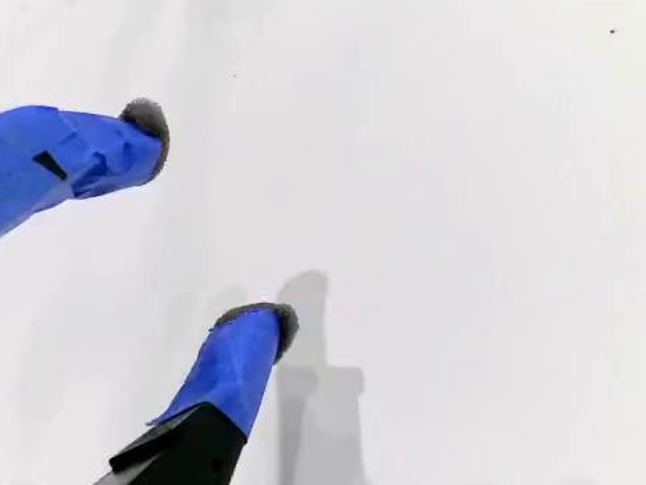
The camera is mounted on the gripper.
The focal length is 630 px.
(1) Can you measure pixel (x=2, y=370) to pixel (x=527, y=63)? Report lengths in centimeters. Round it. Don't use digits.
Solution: Thirty centimetres
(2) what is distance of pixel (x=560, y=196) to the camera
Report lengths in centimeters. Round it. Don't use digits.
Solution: Thirteen centimetres
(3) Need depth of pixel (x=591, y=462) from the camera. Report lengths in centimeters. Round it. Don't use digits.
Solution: Twelve centimetres
